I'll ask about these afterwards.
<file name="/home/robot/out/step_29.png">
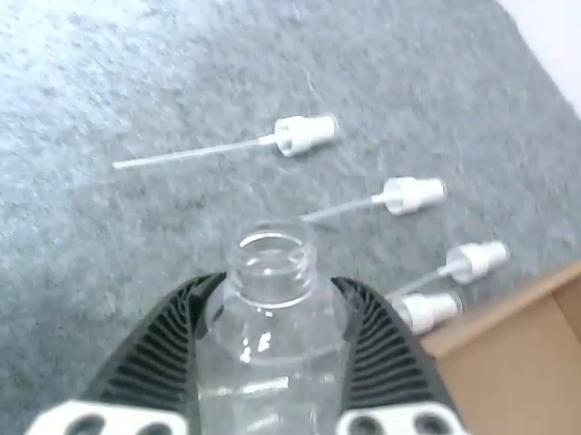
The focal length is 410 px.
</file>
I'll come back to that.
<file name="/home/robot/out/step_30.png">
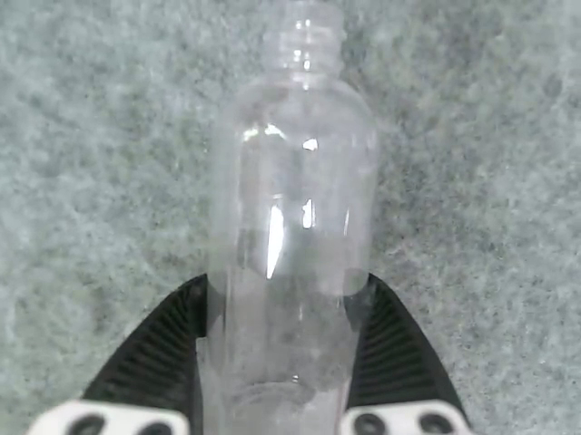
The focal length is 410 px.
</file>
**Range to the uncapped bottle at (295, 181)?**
It's 0.112 m away.

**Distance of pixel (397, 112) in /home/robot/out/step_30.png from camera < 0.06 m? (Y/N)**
N

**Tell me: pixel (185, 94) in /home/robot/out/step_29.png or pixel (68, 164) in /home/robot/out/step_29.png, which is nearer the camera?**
Pixel (68, 164) in /home/robot/out/step_29.png.

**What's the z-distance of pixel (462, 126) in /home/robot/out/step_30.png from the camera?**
0.126 m from the camera.

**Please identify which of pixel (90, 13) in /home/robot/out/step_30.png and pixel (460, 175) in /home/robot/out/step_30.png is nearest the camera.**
Pixel (90, 13) in /home/robot/out/step_30.png is closer to the camera.

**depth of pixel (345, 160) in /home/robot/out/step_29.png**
Somewhere near 0.293 m.

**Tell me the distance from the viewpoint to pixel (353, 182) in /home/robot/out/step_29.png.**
Somewhere near 0.289 m.

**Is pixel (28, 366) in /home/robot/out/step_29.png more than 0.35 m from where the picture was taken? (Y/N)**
N

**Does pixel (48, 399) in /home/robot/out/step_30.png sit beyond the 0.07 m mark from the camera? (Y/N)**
Y

